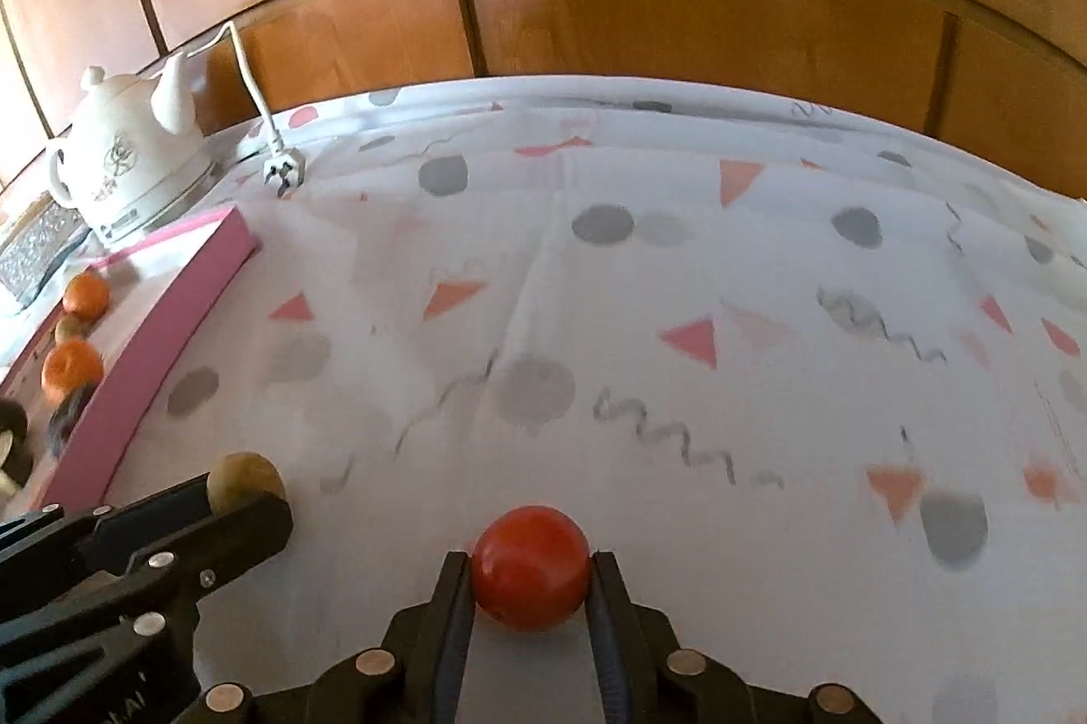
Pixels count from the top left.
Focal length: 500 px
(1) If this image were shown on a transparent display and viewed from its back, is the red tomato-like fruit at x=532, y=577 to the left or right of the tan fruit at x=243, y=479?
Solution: left
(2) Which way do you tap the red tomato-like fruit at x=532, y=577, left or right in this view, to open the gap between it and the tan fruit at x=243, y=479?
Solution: right
